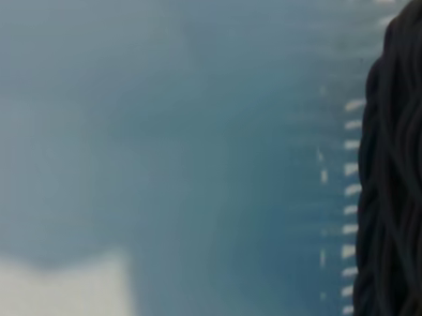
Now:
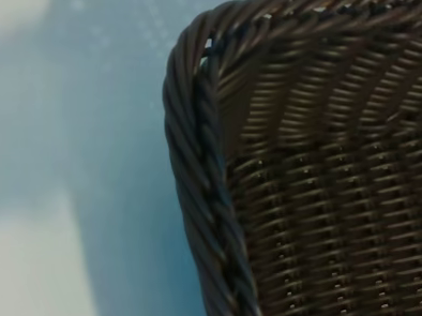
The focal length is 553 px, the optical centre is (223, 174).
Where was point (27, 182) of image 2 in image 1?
[54, 69]
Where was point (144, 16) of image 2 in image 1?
out of view
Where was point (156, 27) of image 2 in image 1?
out of view
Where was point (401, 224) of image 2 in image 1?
out of view
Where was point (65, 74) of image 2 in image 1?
out of view
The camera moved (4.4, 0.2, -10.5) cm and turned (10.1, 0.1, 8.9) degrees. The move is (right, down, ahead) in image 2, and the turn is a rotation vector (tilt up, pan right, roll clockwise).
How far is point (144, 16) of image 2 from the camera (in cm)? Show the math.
Match in image 1: out of view, so can't triangulate
Depth ≈ 31.2 cm
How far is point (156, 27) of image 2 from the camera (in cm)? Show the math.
Match in image 1: out of view, so can't triangulate
Depth ≈ 31.3 cm
